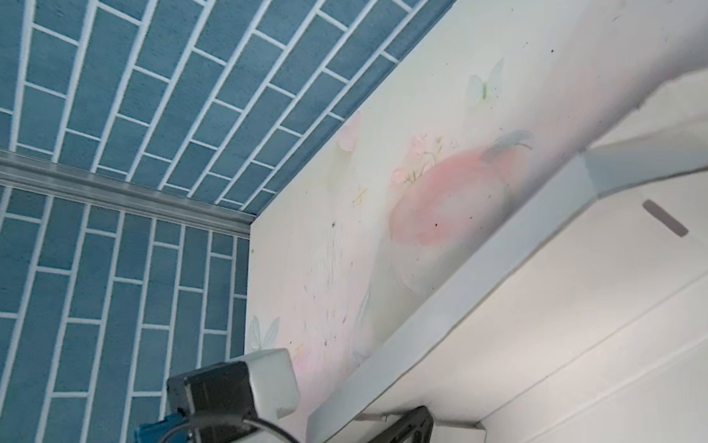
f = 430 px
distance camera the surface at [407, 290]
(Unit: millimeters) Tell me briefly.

From the lens, the surface at [407, 290] is about 406 millimeters away.

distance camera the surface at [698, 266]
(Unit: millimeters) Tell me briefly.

From the lens, the surface at [698, 266] is about 171 millimeters away.

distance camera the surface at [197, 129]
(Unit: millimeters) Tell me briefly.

From the lens, the surface at [197, 129] is about 673 millimeters away.

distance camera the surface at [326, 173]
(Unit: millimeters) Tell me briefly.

From the lens, the surface at [326, 173] is about 609 millimeters away.

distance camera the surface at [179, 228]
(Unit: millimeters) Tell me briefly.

From the lens, the surface at [179, 228] is about 820 millimeters away.

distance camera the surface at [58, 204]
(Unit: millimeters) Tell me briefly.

From the lens, the surface at [58, 204] is about 748 millimeters away.

